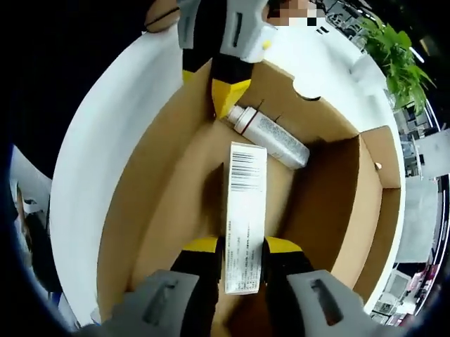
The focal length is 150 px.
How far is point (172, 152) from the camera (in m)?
0.122
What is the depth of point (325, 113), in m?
0.113
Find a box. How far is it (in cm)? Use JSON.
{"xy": [335, 206], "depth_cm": 11.2}
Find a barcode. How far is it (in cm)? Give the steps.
Location: (246, 171)
Edge pixels: (245, 152), (245, 190)
Span in the image = 190 - 152 = 38 px
True span ≈ 2.7 cm
Distance from the camera = focal length * true span / span in the image = 150 * 2.7 / 38 = 10.7 cm
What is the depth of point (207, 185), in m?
0.155
